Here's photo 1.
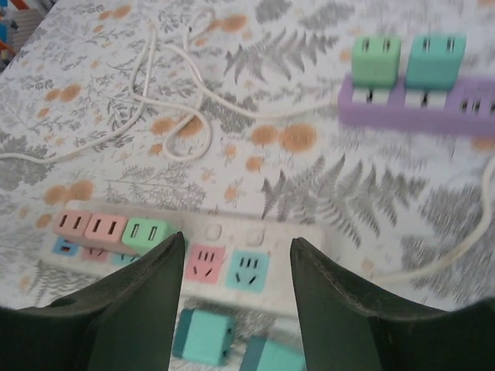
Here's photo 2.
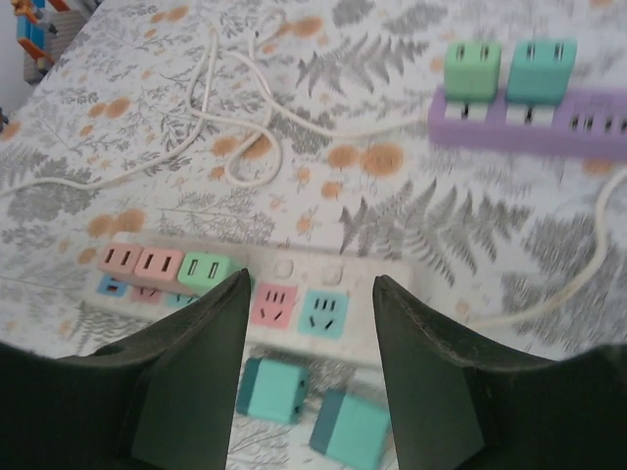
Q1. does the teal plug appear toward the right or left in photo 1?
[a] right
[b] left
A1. [a] right

